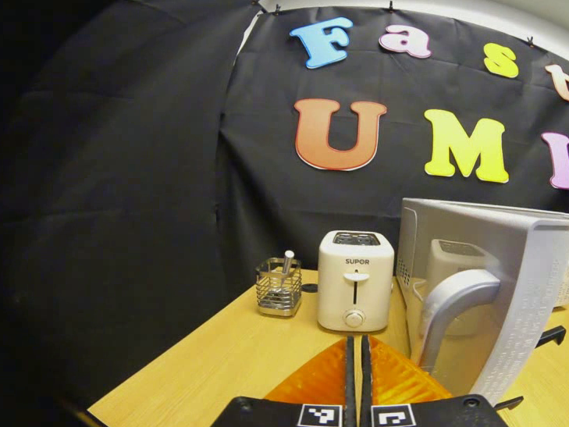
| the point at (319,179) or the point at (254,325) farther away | the point at (319,179) |
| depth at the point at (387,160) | 0.733 m |
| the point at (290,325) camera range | 0.396 m |
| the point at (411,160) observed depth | 0.716 m |
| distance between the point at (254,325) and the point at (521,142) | 1.090 m |
